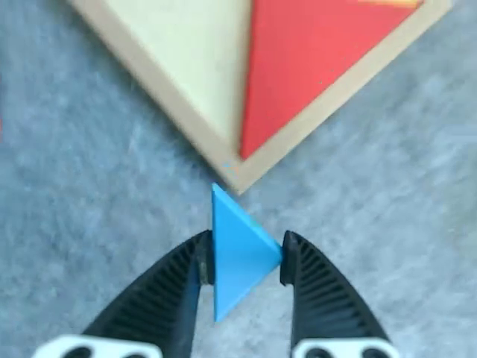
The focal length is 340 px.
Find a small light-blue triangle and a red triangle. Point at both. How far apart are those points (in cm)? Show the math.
Small light-blue triangle: pixel (236, 262), depth ≈ 12.0 cm
Red triangle: pixel (313, 60), depth ≈ 13.8 cm
Difference across the image ≈ 8.4 cm
Depth difference = 13.8 - 12.0 = 1.8 cm
Straight-line distance = √(difference across the image² + depth difference²) = √(8.4² + 1.8²) = 8.6 cm
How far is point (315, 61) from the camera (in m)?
0.138
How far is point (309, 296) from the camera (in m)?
0.093
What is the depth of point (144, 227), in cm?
15.0
